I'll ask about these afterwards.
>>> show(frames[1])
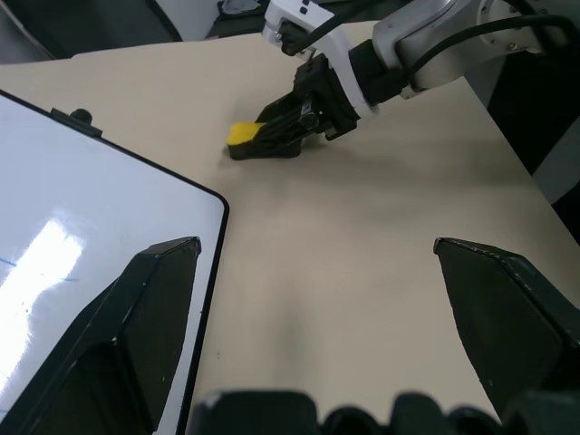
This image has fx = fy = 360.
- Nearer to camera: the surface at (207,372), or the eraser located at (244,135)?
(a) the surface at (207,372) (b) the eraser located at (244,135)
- (a) the surface at (207,372)
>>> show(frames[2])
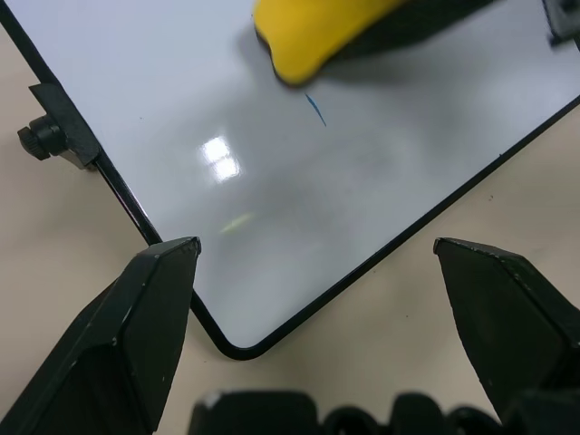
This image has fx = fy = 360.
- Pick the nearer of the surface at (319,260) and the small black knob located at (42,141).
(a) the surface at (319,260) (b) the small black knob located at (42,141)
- (b) the small black knob located at (42,141)
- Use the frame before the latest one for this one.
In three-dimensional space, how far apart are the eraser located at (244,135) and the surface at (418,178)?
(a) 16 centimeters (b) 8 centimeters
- (a) 16 centimeters
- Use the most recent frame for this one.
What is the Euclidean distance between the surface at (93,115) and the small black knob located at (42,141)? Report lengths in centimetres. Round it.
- 2 centimeters
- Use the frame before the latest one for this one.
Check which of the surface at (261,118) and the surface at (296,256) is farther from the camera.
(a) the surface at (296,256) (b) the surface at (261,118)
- (b) the surface at (261,118)
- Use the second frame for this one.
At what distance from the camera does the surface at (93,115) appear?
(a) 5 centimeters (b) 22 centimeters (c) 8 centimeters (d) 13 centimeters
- (d) 13 centimeters
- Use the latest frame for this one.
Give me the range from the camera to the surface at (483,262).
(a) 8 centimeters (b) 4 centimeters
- (a) 8 centimeters
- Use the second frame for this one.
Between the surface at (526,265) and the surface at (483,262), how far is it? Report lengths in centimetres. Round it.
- 1 centimeter
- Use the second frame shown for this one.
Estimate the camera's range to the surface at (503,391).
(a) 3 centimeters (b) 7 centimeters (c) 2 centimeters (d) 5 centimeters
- (b) 7 centimeters
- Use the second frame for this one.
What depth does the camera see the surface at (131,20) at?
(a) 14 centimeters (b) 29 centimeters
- (a) 14 centimeters
